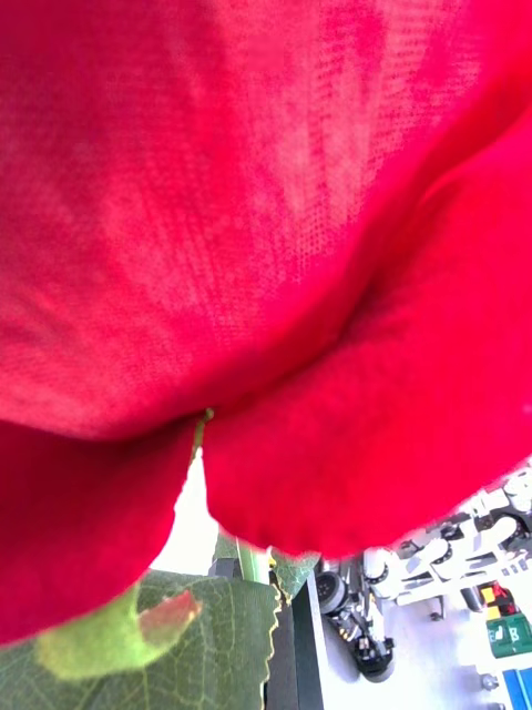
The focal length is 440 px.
Q1. How much distance separates the camera from point (394, 592) in centimeters?
A1. 228

Q2. Check the photo: how much farther is point (418, 647) than point (399, 582) in centimeters?
A2. 64

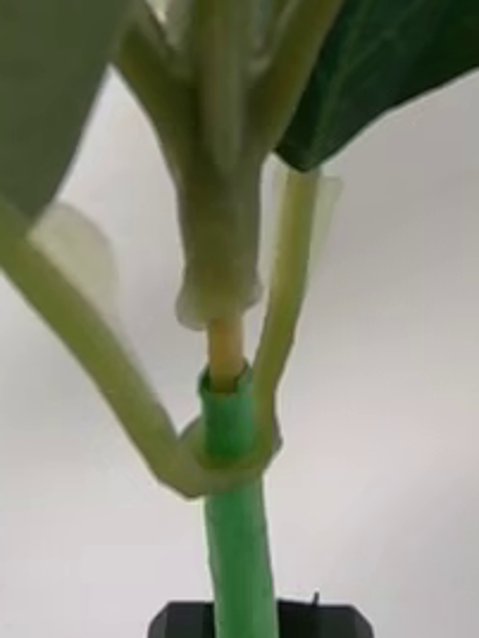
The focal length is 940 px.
Q3. How much distance separates the camera from point (106, 134) in centimeters?
A3. 22

